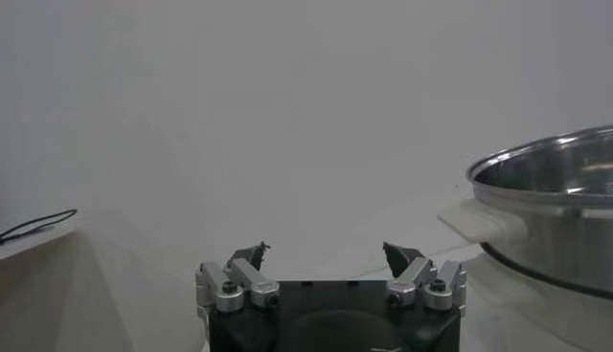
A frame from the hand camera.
> If I'm looking through this camera, how far away is pixel (413, 65)? Round it.
approximately 59 cm
> If I'm looking through this camera, how far away is pixel (442, 170)? Round it.
approximately 63 cm
> If I'm looking through this camera, how far away is pixel (413, 212)? Round it.
approximately 64 cm
> If I'm looking through this camera, how far away is pixel (332, 23)? Round it.
approximately 58 cm
> If I'm looking through this camera, how far away is pixel (323, 42)? Round it.
approximately 58 cm
> If I'm looking through this camera, how far away is pixel (134, 305)? Round it.
approximately 66 cm
> Estimate the distance between the camera and pixel (579, 251). Round it.
approximately 22 cm
> Straight-line distance, pixel (442, 170) to pixel (134, 305)? Round it.
approximately 70 cm
